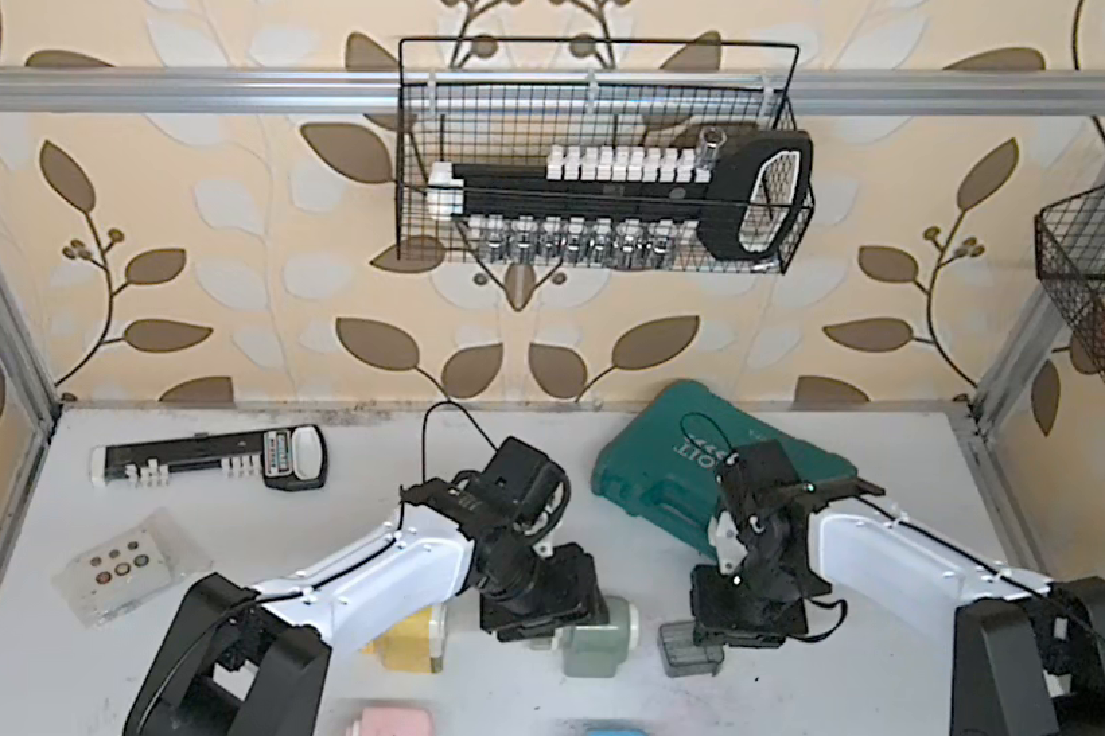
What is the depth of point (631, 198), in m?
0.859
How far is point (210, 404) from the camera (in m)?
1.251
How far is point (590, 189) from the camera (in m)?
0.854
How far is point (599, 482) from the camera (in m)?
1.113
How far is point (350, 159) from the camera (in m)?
1.001
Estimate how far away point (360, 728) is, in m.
0.880
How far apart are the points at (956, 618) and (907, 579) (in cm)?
7.8
